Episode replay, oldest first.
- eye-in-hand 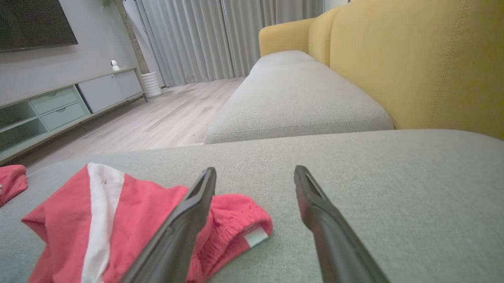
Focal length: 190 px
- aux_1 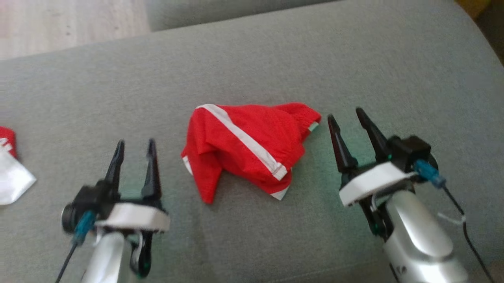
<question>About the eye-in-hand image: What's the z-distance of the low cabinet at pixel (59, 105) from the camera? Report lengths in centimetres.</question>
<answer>170.4 centimetres</answer>
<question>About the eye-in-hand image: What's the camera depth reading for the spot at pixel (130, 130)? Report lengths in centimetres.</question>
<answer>182.2 centimetres</answer>
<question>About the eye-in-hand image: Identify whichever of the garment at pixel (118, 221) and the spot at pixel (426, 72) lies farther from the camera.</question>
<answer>the spot at pixel (426, 72)</answer>
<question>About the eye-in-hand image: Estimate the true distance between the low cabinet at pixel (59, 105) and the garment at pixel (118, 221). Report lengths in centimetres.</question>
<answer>231.3 centimetres</answer>
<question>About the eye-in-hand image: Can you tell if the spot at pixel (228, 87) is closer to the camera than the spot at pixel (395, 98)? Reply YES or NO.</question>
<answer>NO</answer>
